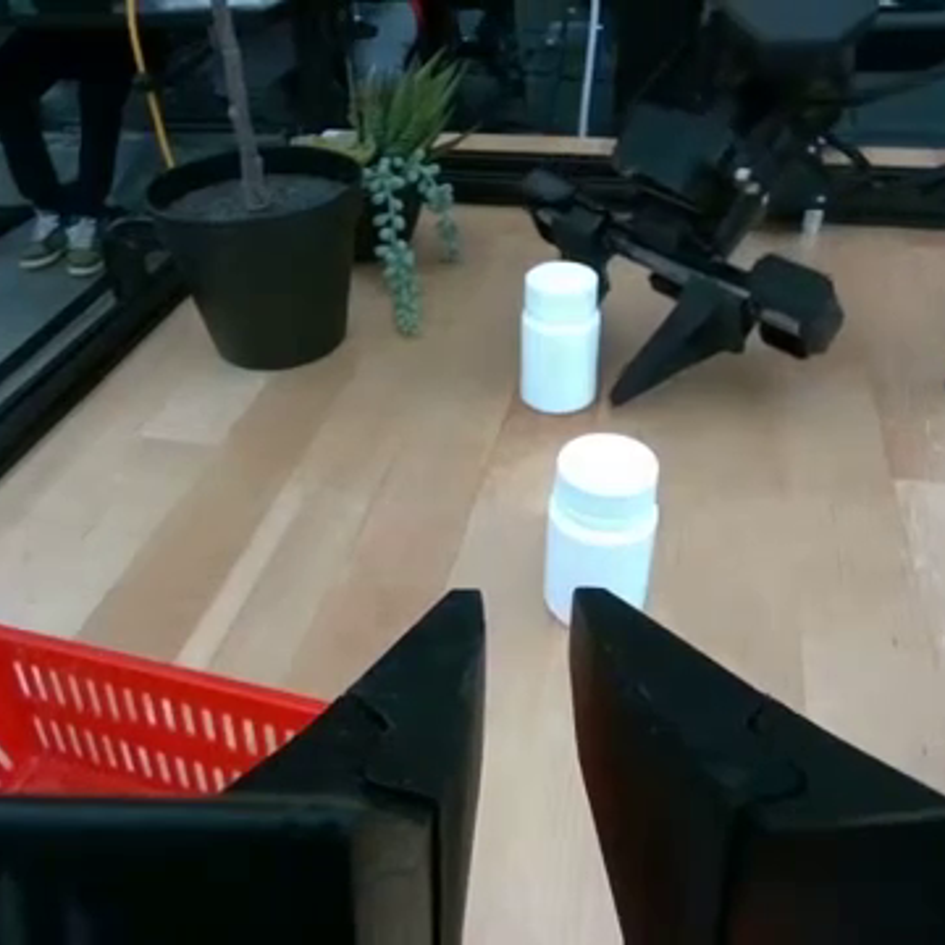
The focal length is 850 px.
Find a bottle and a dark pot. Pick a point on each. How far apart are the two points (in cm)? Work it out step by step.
Bottle: pixel (560, 284), depth ≈ 40.7 cm
Dark pot: pixel (263, 261), depth ≈ 43.6 cm
Offset across the image ≈ 14.9 cm
Depth offset = 43.6 − 40.7 = 2.9 cm
Distance = √(offset across the image² + depth offset²) = √(14.9² + 2.9²) = 15.2 cm
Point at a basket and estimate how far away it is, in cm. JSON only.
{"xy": [30, 712], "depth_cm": 28.2}
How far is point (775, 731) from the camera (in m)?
0.068
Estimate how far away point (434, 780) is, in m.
0.061
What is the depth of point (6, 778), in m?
0.282
